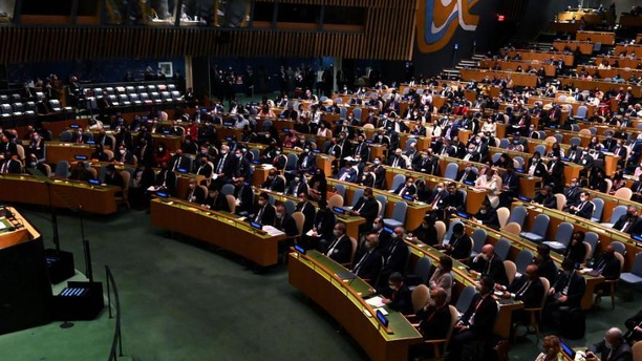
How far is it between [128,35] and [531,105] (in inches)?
597

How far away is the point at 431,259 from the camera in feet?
28.8

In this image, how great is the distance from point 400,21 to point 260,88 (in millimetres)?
7768

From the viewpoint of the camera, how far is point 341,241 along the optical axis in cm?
947

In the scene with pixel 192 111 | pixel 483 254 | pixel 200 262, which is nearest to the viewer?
pixel 483 254

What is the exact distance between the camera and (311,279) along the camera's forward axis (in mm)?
8871

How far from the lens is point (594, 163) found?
1461 centimetres

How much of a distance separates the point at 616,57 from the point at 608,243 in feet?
67.5

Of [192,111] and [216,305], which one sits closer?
[216,305]

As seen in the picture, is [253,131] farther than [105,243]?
Yes

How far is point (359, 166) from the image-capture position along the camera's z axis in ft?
45.2

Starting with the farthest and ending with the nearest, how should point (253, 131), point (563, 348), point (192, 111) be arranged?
point (192, 111)
point (253, 131)
point (563, 348)

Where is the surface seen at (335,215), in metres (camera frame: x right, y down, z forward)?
(0.25, 0.63, 10.66)

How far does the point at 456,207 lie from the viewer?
1186 centimetres

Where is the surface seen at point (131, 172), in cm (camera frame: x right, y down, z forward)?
(-433, -18, 1351)

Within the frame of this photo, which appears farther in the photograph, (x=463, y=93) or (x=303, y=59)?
(x=303, y=59)

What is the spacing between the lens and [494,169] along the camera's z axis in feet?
42.9

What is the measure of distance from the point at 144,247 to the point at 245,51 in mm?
15180

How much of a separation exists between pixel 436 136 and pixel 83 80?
1507 centimetres

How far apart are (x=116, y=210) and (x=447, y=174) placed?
770cm

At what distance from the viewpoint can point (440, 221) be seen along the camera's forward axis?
10016 millimetres

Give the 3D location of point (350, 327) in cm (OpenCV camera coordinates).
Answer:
(39, 195, 786)

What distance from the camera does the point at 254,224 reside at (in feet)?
33.8
